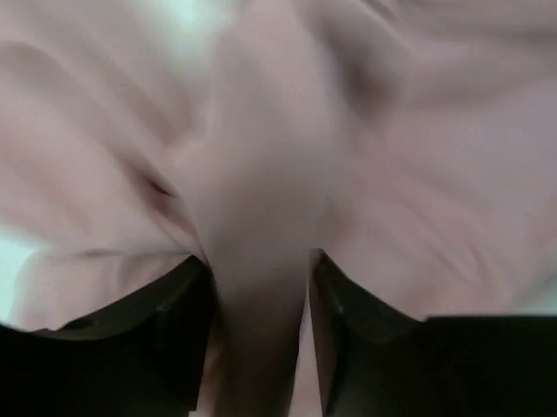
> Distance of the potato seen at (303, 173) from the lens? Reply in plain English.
I don't see the potato anywhere in the frame.
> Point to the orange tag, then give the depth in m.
I can't tell, because I don't see any orange tag.
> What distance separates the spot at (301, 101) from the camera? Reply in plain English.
From the lens, the spot at (301, 101) is about 0.142 metres away.
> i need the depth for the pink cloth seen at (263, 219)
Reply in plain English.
The estimated depth of the pink cloth seen at (263, 219) from the camera is 0.147 metres.
